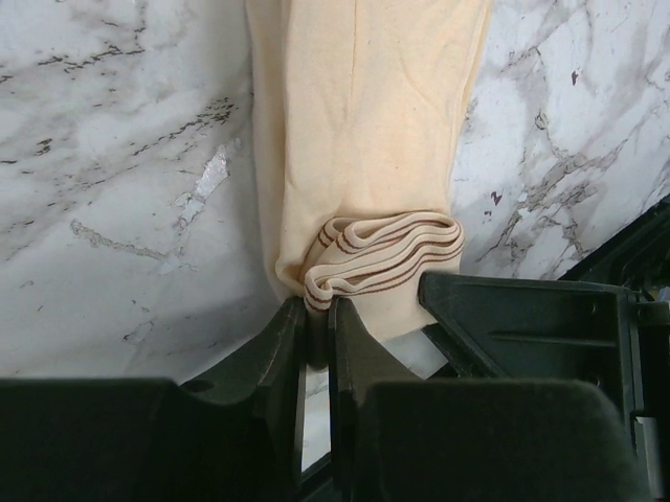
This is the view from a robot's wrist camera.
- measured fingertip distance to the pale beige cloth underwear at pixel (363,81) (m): 0.078
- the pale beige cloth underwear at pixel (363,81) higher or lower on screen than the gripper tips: higher
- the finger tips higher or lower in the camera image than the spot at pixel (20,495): higher
